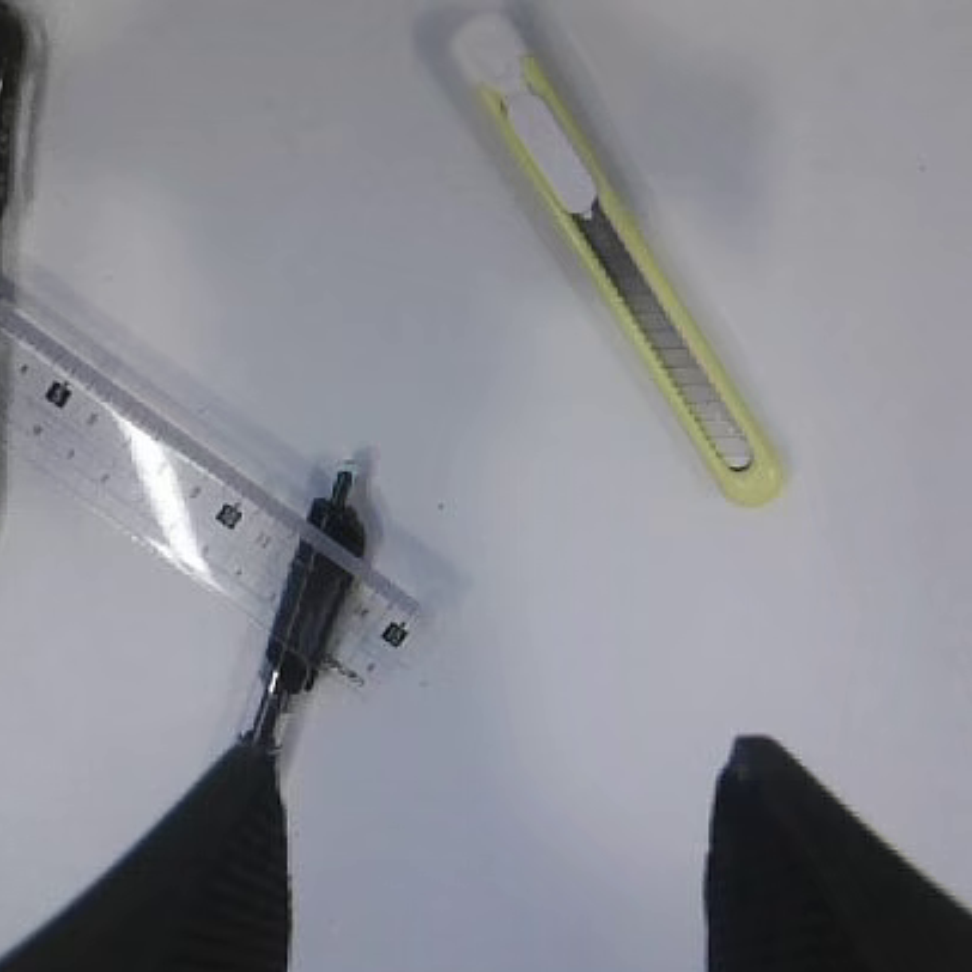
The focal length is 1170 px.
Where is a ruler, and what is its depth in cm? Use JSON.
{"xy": [77, 412], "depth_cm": 28.6}
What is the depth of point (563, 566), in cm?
29.4
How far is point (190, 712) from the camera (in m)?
0.310
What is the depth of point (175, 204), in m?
0.284
